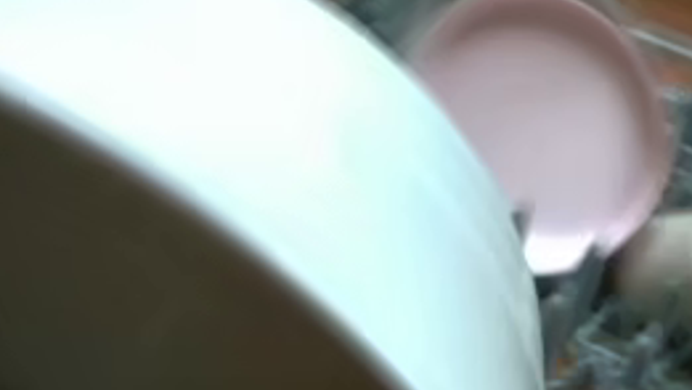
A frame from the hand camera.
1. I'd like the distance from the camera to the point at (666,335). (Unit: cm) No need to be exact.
Looks like 54 centimetres.
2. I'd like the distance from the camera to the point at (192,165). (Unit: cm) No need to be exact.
Looks like 7 centimetres.
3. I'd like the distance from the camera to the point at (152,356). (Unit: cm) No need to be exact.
Looks like 14 centimetres.
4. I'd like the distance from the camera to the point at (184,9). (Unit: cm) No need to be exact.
Looks like 9 centimetres.
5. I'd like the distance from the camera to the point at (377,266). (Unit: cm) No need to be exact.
Looks like 7 centimetres.
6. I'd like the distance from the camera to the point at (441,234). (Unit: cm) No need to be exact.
Looks like 9 centimetres.
